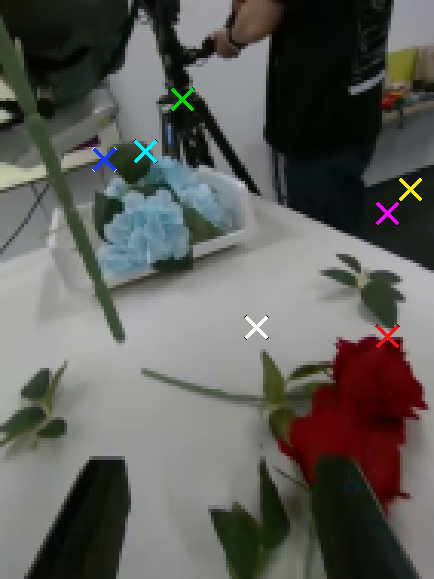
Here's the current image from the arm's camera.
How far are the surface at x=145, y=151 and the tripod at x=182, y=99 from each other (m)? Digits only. 0.38
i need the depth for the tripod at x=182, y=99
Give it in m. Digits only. 1.00
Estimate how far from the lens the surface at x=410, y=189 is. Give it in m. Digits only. 2.67
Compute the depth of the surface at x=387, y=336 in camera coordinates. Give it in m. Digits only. 0.41
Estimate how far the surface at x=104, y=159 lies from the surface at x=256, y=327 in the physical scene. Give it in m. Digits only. 1.87
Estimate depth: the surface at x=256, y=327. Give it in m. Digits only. 0.48
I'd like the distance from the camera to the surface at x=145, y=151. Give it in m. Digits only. 0.72
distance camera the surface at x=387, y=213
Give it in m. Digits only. 2.39
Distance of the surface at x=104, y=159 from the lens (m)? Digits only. 2.02
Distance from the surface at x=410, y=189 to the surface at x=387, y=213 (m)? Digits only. 0.49
